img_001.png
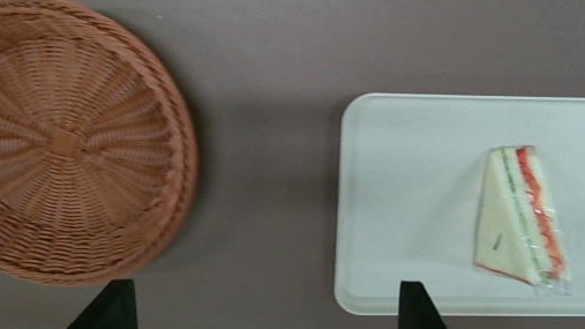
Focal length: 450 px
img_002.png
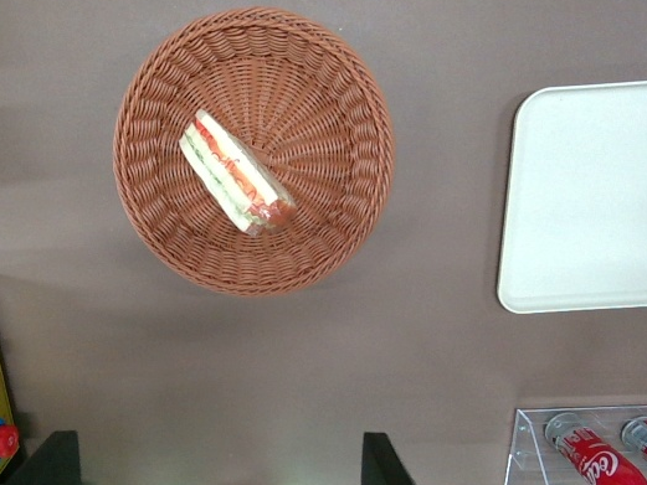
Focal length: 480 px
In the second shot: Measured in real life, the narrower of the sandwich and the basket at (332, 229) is the sandwich.
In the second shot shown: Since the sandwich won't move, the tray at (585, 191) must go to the left in the image to meet it.
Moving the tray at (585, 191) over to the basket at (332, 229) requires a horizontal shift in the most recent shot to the left.
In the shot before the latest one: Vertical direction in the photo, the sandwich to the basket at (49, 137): up.
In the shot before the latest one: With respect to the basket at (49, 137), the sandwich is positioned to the right in the frame.
